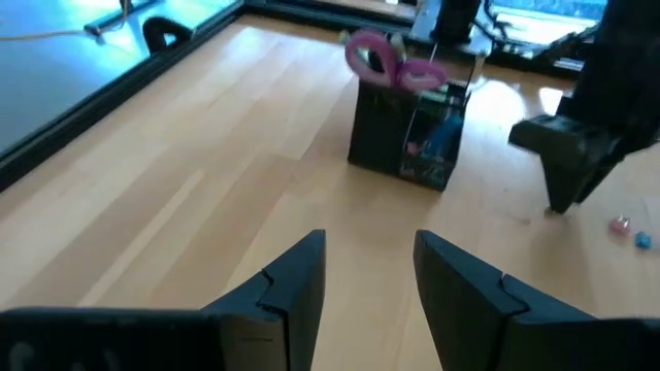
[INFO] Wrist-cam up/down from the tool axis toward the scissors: up
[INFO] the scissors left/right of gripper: right
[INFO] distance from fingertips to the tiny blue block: 34.7 centimetres
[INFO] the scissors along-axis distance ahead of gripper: 16.5 centimetres
